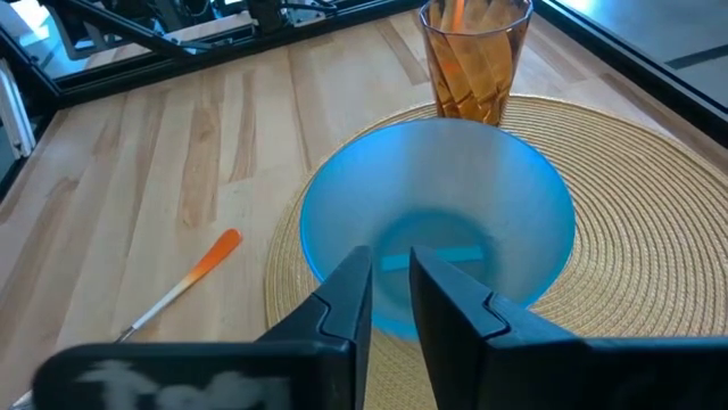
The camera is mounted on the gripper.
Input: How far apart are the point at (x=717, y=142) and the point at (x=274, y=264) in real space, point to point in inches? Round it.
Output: 15
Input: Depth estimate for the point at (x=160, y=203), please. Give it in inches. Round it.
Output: 15
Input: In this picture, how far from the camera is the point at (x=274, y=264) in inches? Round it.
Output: 12
